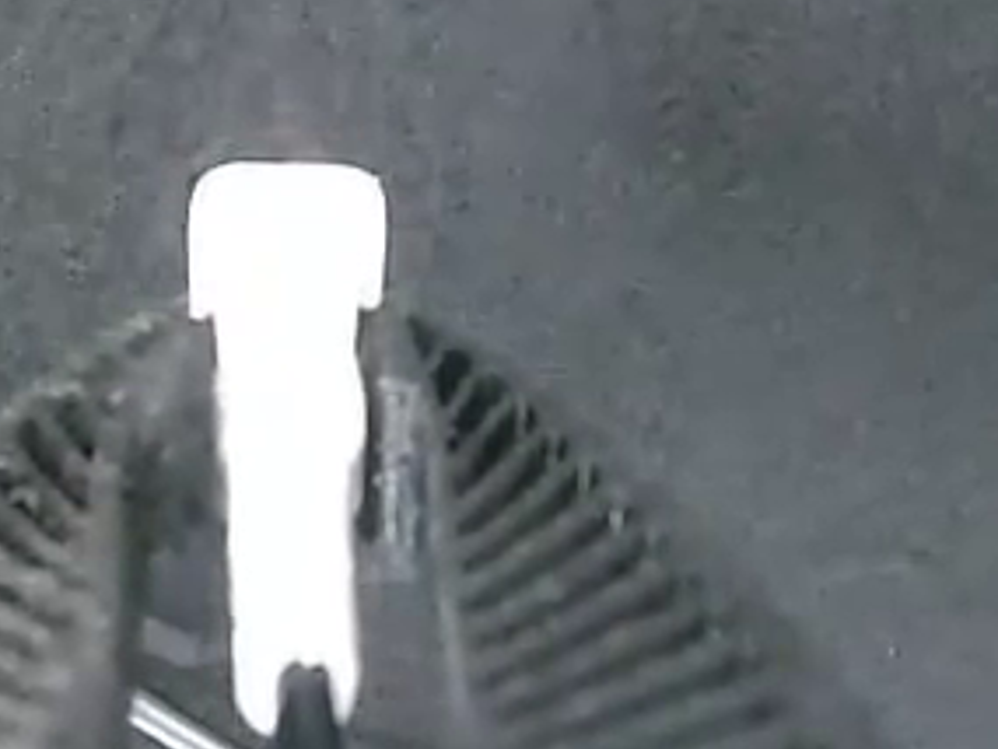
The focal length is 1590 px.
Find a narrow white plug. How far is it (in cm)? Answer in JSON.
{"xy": [288, 236], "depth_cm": 12.8}
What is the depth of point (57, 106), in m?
0.195
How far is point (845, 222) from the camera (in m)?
0.200
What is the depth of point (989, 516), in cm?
20.5
